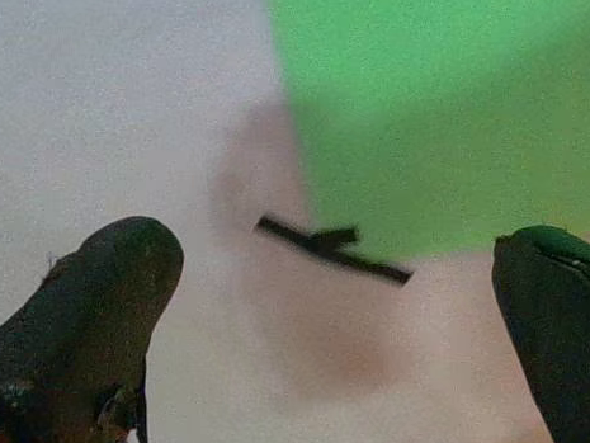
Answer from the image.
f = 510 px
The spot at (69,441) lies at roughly 2.5 in from the camera.
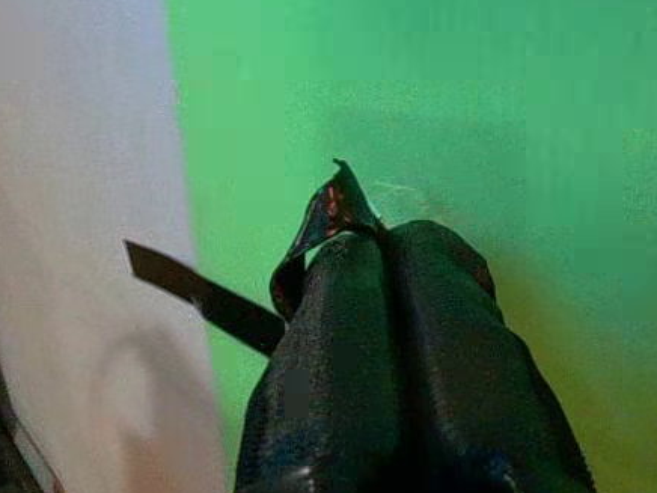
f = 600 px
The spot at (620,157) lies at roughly 3.4 in from the camera.
